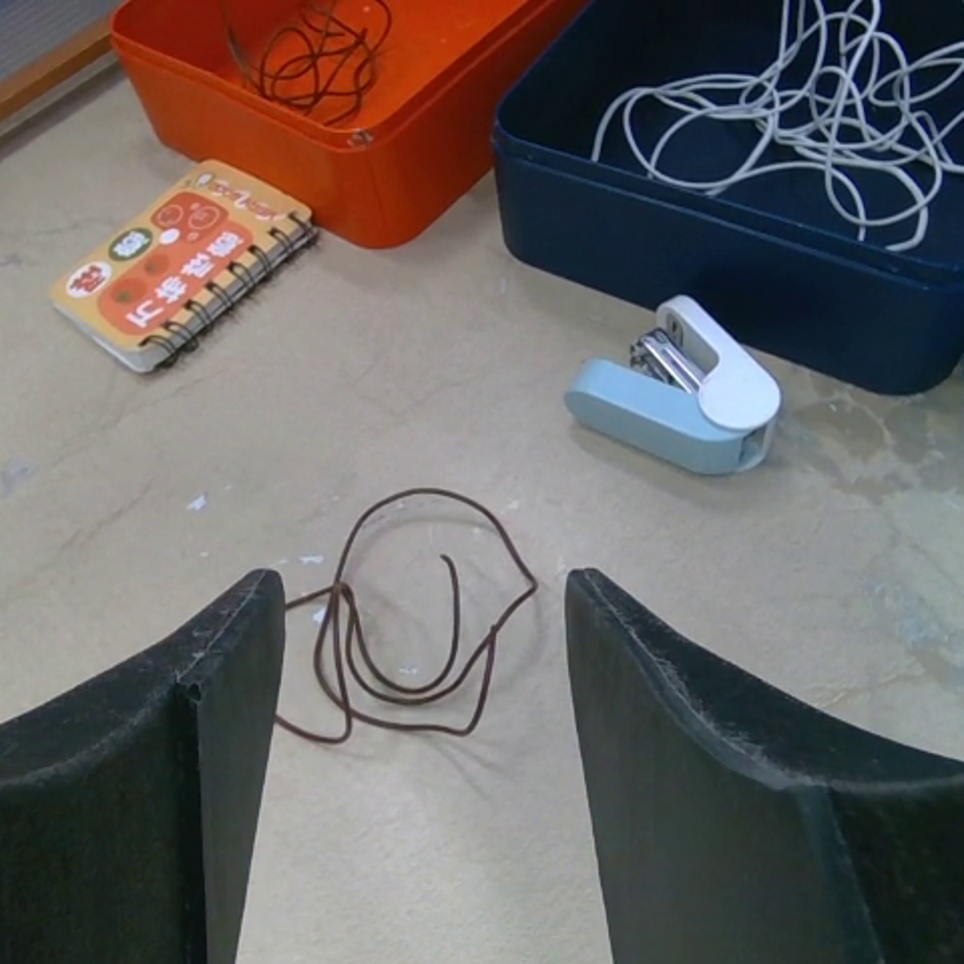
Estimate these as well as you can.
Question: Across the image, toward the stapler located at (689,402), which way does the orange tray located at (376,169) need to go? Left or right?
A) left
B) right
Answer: B)

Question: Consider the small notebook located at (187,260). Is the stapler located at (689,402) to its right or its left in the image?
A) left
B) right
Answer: B)

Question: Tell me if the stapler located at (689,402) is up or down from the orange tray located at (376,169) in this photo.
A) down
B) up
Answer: A)

